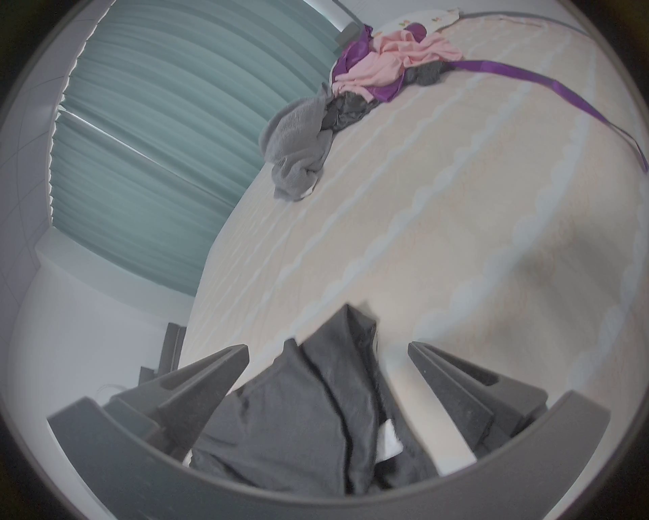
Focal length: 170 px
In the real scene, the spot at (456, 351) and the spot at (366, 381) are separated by six centimetres, point to point.
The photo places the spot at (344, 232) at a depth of eighteen centimetres.
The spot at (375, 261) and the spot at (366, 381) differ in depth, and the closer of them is the spot at (366, 381).
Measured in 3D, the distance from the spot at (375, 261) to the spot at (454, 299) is seven centimetres.
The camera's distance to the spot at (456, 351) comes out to seven centimetres.
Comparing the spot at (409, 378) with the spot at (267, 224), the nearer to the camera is the spot at (409, 378).
